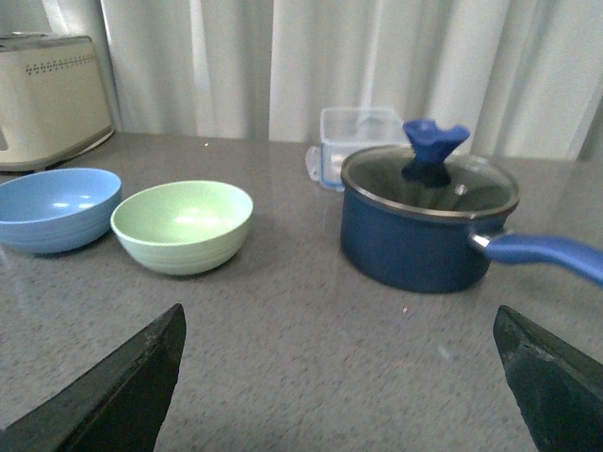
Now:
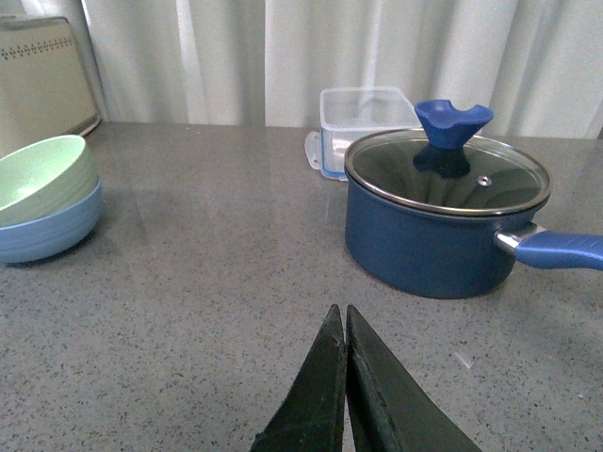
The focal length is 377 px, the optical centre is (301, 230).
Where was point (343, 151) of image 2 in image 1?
[340, 163]
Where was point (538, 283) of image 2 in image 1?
[510, 283]
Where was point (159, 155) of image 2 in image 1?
[170, 164]
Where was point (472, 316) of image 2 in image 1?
[450, 308]
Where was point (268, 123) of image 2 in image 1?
[271, 138]
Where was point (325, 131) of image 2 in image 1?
[325, 146]
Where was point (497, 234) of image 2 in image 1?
[472, 235]
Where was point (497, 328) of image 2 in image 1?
[471, 318]
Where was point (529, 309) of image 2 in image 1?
[501, 304]
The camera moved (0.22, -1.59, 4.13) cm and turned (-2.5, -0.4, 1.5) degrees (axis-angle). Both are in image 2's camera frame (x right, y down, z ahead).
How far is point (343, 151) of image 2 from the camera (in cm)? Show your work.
Same point in image 1: (340, 163)
Lens distortion: small
Corrected for the turn = (340, 163) rotated by (2.5, 0.4, -1.5) degrees = (341, 145)
Parallax in y = 145 - 151 = -6 px, too small to triangulate
Depth ≈ 48.2 cm
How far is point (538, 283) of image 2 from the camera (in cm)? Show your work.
Same point in image 1: (510, 283)
Lens distortion: small
Corrected for the turn = (510, 283) rotated by (2.5, 0.4, -1.5) degrees = (514, 261)
Parallax in x = 514 - 538 = -24 px
Pixels from centre = 514 - 301 = 213 px
Depth = (focal length × move right - pixels from centre × move ahead) / parallax = (377 × 0.22 - 213 × 4.13) / (-24) = (82.94 - 879.69) / (-24) = -796.75 / (-24) = 33.2 cm
